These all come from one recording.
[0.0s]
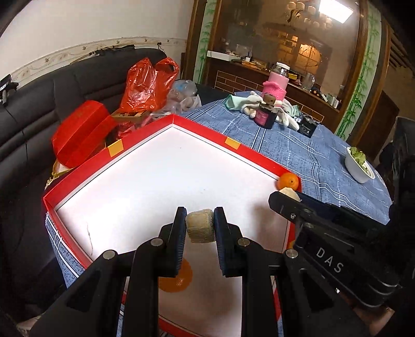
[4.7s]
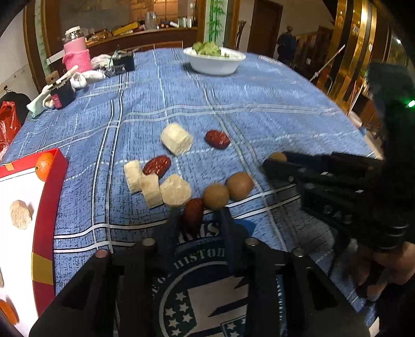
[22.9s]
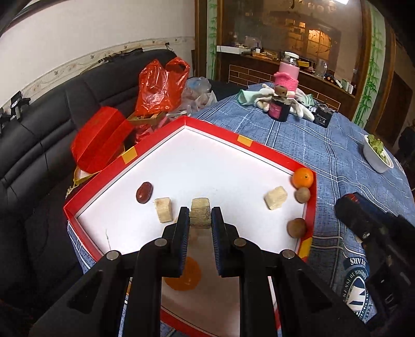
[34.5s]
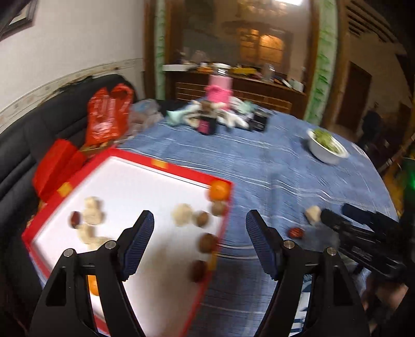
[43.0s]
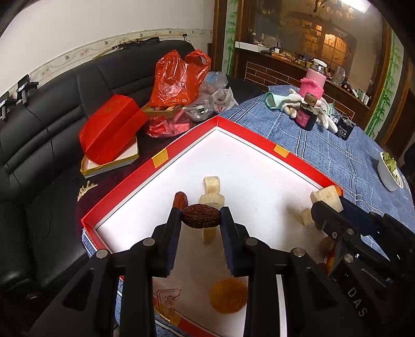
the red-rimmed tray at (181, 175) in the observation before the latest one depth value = 27.7 cm
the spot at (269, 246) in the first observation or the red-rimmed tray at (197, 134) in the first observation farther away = the red-rimmed tray at (197, 134) in the first observation
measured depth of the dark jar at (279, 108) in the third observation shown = 34.6 cm
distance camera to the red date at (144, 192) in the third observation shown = 18.2 cm
